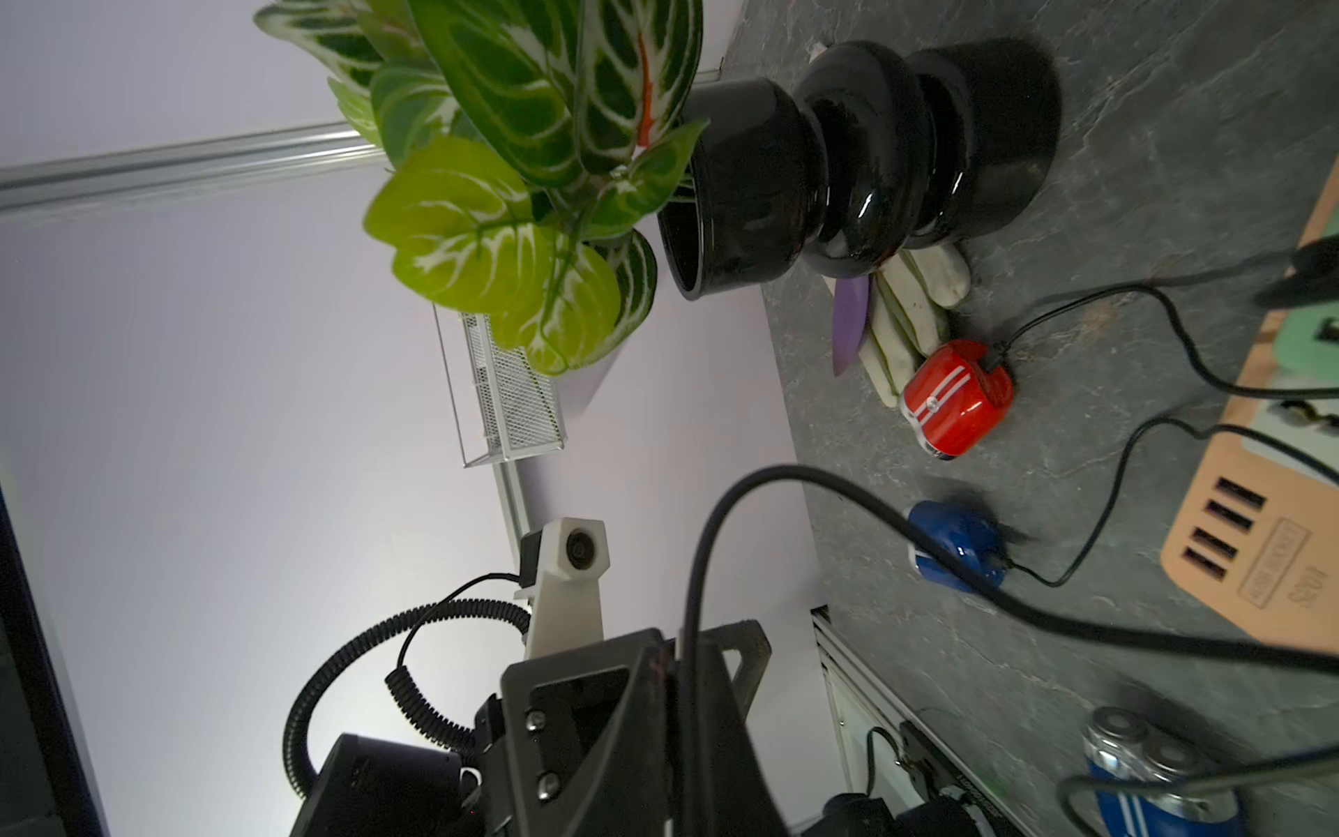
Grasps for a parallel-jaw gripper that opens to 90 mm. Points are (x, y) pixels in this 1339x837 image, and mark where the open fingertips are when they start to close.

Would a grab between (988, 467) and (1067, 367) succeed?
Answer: No

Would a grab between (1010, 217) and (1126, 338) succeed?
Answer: No

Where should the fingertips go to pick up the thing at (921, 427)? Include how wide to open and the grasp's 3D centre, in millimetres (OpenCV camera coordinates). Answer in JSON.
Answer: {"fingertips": [[955, 322], [1036, 417]], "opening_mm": 72, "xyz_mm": [189, -22, 277]}

